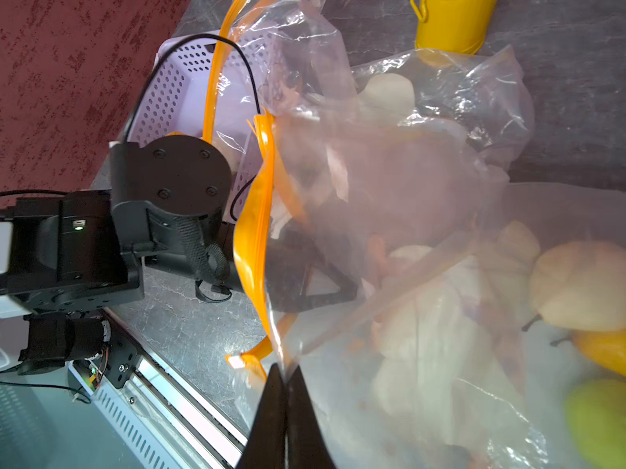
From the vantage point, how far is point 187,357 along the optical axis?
1.326ft

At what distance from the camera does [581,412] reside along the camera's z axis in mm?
254

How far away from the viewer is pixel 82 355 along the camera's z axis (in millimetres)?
398

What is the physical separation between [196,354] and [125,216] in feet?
1.067

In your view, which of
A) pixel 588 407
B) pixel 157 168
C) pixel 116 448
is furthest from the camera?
pixel 116 448

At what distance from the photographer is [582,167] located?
339mm

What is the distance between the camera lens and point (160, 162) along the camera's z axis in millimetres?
155

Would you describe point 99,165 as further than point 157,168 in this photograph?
Yes

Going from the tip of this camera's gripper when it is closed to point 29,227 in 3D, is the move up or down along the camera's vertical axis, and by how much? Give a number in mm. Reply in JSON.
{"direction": "up", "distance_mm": 54}

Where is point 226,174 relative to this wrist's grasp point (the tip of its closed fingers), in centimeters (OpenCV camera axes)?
(-4.9, -8.7, 7.7)

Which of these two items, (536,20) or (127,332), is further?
(127,332)

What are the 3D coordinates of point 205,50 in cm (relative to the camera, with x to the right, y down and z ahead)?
(-20.6, -32.8, 47.8)

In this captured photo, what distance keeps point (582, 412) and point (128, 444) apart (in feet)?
1.840

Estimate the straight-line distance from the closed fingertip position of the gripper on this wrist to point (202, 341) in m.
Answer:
0.369

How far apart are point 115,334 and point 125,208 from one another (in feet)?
1.377

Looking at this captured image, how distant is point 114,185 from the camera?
0.141 meters

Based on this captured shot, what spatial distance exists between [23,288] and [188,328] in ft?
0.975

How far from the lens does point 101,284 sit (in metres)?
0.168

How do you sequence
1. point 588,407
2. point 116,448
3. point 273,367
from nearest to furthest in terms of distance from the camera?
point 273,367 < point 588,407 < point 116,448

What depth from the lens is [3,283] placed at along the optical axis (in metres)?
0.140

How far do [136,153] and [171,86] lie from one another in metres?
0.458

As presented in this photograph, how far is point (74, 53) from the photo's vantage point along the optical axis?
497 mm

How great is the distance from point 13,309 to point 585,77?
0.613 m

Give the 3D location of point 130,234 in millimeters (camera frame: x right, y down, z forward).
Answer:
(-119, 0, 160)

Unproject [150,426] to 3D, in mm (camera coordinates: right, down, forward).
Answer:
(-252, 277, 385)

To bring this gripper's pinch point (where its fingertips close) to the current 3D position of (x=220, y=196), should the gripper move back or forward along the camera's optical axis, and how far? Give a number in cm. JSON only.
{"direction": "forward", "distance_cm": 6.9}

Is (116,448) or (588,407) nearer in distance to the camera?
(588,407)
